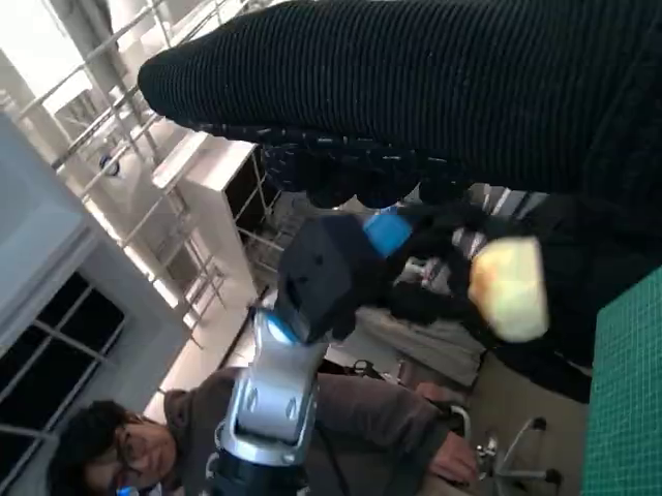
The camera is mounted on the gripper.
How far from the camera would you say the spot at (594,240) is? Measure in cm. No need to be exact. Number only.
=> 111
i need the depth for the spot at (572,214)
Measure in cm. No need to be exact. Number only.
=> 115
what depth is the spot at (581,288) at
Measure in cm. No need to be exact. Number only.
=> 107
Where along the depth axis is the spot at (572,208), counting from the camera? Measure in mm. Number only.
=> 1159
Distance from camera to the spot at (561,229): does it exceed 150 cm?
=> no
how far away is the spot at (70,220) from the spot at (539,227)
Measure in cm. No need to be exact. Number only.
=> 187
